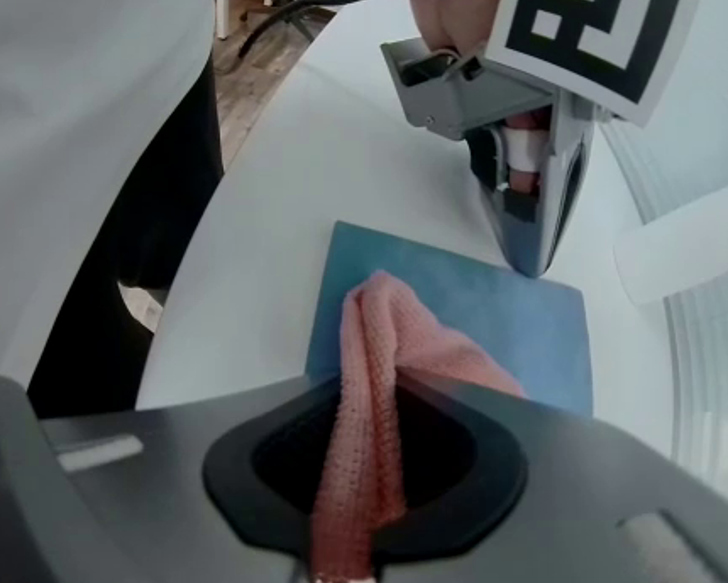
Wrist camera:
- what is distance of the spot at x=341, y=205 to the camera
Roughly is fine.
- 15 cm.
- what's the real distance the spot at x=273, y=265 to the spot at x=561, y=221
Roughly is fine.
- 18 cm.
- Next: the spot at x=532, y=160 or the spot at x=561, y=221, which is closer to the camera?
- The spot at x=532, y=160.
